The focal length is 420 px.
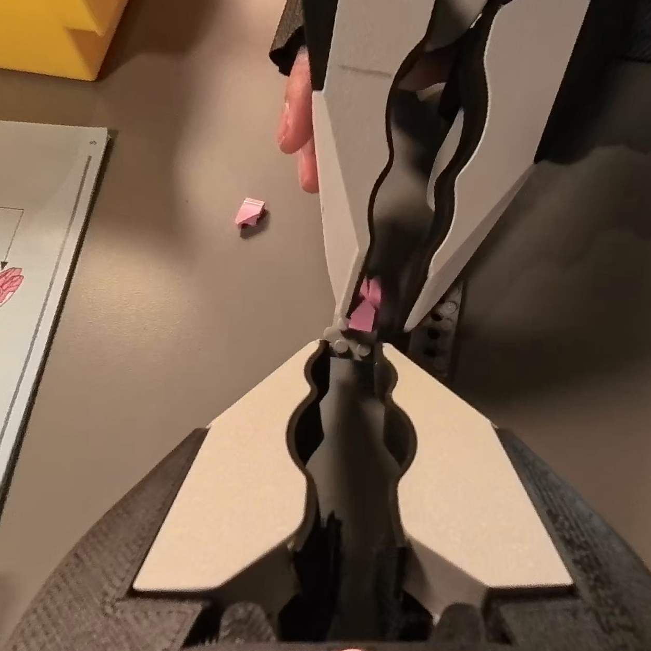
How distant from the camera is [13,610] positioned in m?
0.124

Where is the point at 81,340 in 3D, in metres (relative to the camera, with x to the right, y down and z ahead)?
(-0.090, 0.008, 0.166)

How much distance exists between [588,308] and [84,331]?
20.1 cm

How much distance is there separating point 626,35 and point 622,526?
236 mm

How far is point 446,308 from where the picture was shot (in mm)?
164

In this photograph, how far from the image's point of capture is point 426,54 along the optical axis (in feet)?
0.554

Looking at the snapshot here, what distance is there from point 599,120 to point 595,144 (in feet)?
0.054

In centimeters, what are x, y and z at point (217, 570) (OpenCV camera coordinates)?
(-1.7, 3.9, 6.2)

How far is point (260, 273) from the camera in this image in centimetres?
18.0

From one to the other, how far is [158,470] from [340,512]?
74mm

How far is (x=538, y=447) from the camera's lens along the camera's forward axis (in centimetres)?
14.5

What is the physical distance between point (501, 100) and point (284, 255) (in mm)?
94

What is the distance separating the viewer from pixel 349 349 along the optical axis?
14.8cm

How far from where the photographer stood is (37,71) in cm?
22.5

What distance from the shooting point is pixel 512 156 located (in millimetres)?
132

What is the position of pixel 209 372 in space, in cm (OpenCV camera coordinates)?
(-4.2, 2.0, 16.0)

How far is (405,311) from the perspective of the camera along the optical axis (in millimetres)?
146

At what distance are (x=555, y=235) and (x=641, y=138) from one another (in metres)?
0.079
